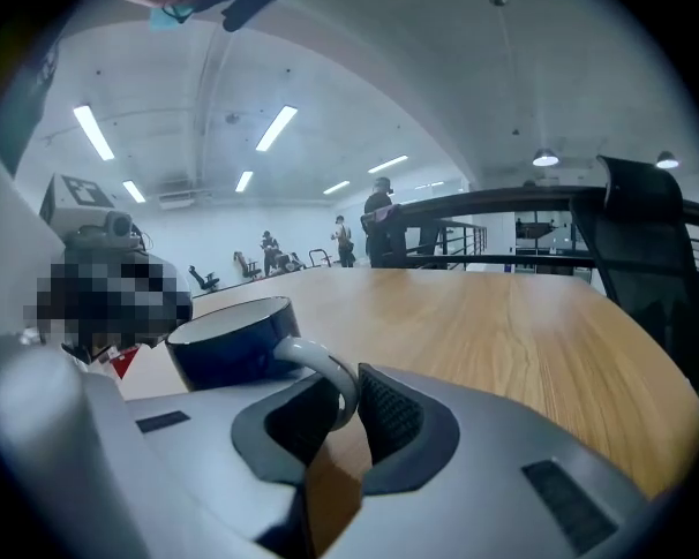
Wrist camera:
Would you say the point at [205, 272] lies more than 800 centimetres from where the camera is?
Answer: no
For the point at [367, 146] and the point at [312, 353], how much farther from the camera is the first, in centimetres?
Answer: 361.1 centimetres
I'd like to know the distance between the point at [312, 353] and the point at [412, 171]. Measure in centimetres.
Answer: 561.5 centimetres
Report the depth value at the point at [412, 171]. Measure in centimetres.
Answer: 436.2 centimetres
